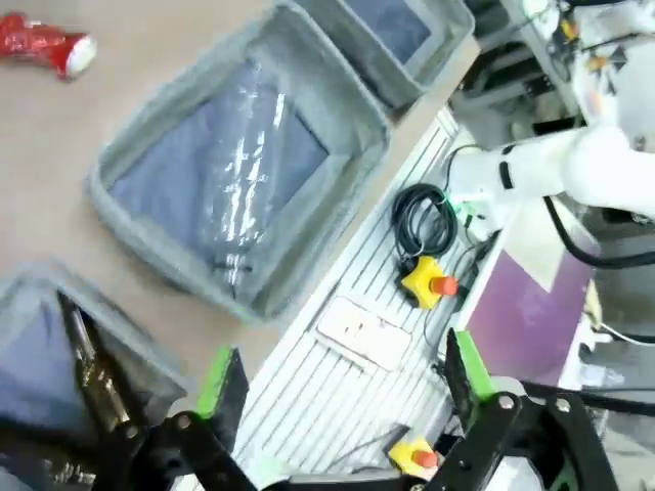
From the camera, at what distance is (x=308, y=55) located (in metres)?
0.389

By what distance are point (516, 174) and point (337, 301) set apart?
1.388ft

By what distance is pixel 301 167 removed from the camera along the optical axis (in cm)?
45.1

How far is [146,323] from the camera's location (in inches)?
13.91

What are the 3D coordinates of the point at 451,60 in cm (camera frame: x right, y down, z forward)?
(19.4, -29.9, 50.9)

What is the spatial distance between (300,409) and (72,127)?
0.538 metres

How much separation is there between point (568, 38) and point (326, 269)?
2.009 meters

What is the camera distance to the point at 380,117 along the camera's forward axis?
16.61 inches

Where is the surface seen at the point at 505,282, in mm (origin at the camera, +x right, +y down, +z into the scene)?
(420, 75, 813)

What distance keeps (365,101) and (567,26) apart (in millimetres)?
2002

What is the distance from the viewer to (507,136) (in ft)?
7.462

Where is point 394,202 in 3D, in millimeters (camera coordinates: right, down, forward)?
(131, -97, 721)

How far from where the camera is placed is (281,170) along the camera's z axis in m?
0.437

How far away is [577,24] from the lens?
5.314 feet

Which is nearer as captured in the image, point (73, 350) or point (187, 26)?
point (73, 350)

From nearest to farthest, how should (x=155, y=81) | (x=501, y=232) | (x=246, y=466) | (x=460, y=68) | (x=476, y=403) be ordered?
(x=476, y=403) → (x=155, y=81) → (x=246, y=466) → (x=460, y=68) → (x=501, y=232)

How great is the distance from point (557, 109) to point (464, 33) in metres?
2.461

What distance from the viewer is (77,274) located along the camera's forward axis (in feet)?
1.032

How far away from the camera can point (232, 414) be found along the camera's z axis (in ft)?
0.383

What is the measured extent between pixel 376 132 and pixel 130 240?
309 mm

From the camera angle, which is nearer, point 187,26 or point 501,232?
point 187,26

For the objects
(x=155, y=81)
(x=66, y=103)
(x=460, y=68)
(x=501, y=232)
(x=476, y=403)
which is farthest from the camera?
(x=501, y=232)
